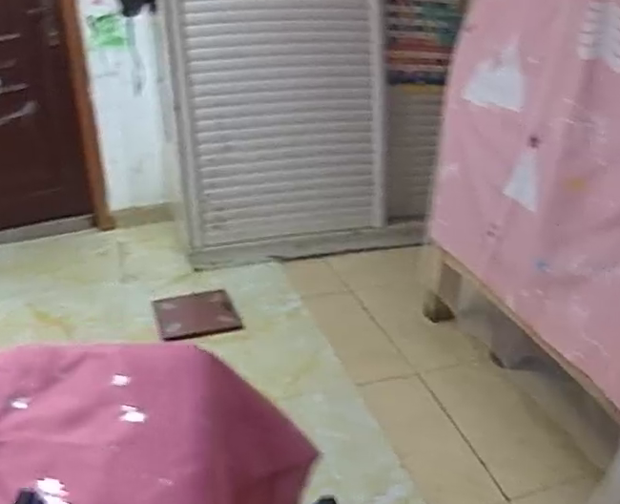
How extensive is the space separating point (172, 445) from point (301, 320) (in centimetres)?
158.3

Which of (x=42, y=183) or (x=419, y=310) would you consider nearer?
(x=419, y=310)

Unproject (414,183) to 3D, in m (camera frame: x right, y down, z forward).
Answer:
(0.428, -0.283, 2.364)

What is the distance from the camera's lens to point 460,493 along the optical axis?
119.5 cm

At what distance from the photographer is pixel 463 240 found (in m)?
1.605

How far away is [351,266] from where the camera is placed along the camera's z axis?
2210 millimetres

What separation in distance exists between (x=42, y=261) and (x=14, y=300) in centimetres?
34.0

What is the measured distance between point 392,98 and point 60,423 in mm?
2079

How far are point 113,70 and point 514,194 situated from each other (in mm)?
1735

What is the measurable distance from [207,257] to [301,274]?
0.356 meters

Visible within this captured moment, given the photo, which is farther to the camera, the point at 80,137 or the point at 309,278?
the point at 80,137

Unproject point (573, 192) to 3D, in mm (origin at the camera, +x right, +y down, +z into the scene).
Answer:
(603, -157, 1243)

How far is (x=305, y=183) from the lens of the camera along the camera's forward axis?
7.171 ft

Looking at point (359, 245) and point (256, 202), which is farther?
point (359, 245)

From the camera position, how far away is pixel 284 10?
6.254 feet

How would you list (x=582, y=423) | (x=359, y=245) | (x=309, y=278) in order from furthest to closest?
1. (x=359, y=245)
2. (x=309, y=278)
3. (x=582, y=423)

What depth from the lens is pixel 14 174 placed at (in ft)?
7.890

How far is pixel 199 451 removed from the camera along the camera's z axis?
0.896 feet

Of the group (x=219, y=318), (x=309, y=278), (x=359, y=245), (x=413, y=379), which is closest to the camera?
(x=413, y=379)

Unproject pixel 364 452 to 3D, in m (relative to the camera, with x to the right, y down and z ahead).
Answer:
(0.139, 0.459, 1.317)

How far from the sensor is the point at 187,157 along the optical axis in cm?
199.9

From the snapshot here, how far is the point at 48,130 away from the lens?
2.393 m

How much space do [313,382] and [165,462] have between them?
1.325 meters
